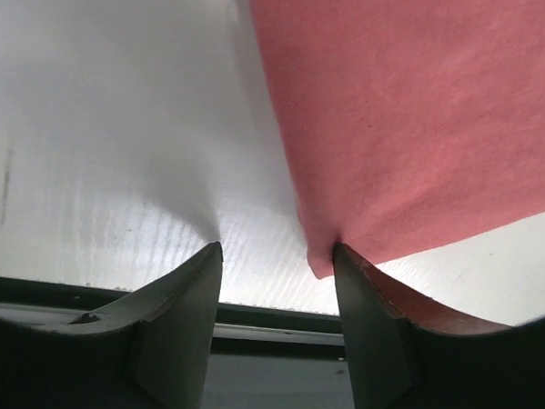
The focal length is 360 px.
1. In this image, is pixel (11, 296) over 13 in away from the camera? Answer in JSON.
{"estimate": false}
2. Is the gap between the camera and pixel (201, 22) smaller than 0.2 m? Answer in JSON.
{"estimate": true}
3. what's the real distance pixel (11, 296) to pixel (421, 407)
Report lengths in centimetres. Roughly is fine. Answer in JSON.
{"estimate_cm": 16}
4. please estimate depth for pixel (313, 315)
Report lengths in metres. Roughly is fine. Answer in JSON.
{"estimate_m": 0.19}
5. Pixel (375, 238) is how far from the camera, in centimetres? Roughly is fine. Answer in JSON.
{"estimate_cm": 16}
